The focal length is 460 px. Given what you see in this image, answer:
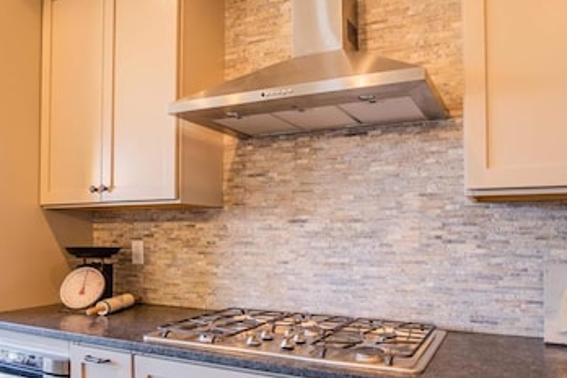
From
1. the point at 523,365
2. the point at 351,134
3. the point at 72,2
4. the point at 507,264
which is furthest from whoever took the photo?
the point at 72,2

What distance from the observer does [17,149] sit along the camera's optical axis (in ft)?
7.83

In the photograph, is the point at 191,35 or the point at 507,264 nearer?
the point at 507,264

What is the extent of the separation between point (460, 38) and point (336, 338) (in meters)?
1.26

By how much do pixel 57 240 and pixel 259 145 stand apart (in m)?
1.22

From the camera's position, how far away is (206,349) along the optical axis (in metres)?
1.48

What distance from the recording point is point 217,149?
231 cm

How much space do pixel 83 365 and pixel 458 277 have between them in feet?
4.83

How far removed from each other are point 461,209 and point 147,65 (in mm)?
1508

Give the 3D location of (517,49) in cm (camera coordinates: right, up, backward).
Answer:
(74, 43, -147)

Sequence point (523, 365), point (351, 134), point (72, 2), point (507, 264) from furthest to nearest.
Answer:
point (72, 2) → point (351, 134) → point (507, 264) → point (523, 365)

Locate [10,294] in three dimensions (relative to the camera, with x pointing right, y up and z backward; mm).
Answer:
(-1307, -516, -2272)

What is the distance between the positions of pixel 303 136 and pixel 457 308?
3.29 feet

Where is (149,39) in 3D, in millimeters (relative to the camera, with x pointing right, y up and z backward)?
(-596, 657, -2199)

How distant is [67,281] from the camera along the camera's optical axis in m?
2.31

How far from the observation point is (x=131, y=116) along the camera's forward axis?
7.28 feet

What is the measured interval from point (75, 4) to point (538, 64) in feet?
6.98

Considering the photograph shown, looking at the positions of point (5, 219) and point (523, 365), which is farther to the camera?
point (5, 219)

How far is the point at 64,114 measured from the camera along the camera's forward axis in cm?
244

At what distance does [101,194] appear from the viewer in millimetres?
2255

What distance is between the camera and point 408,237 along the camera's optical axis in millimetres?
1873

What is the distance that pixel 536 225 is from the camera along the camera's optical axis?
1666 mm

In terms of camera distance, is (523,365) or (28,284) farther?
(28,284)
